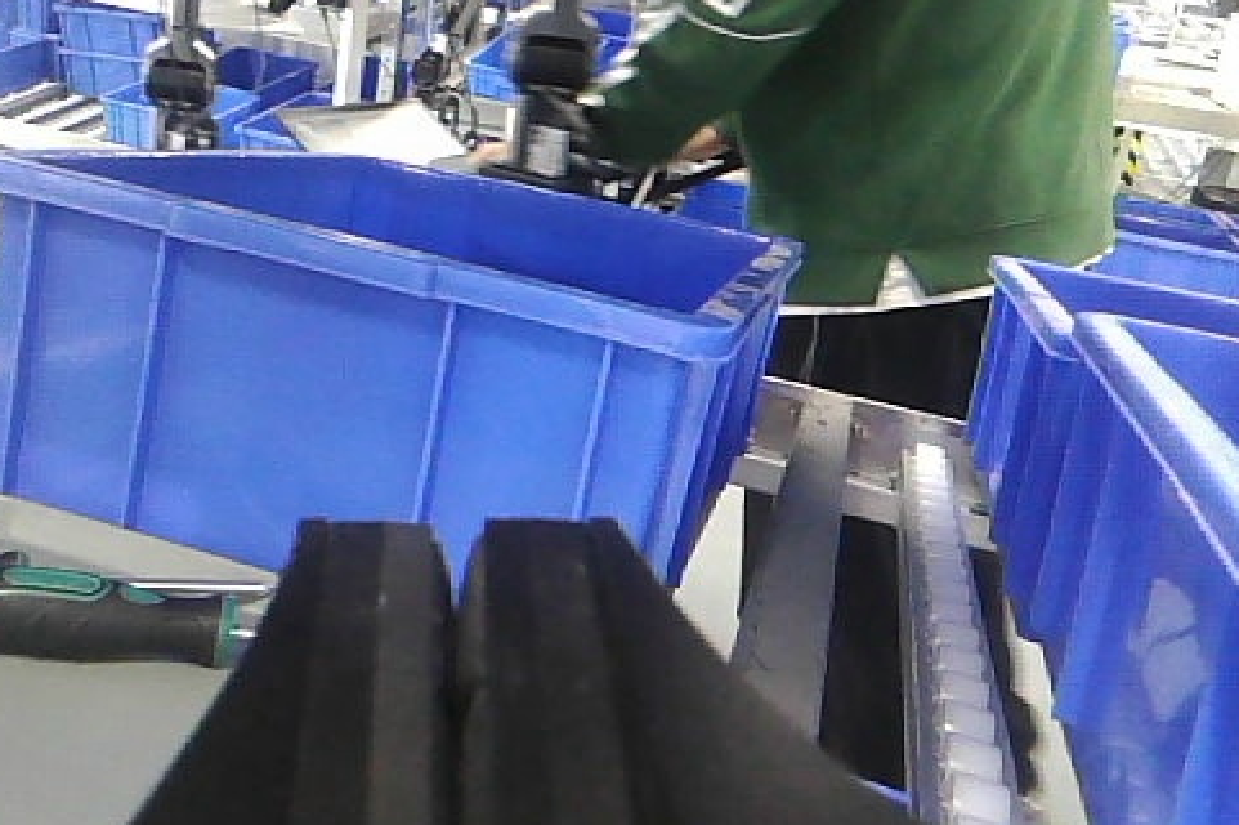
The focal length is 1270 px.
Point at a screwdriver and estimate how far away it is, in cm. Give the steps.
Pixel: (27, 612)
Opposite edges: (87, 658), (97, 576)
Apparent size = sqrt((97 - 87)^2 + (658 - 576)^2) = 83 px
Real size ≈ 2.9 cm
Depth = focal length * real size / apparent size = 1270 * 2.9 / 83 = 44.4 cm
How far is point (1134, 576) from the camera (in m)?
0.46
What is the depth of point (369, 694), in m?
0.09
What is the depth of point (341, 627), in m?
0.10
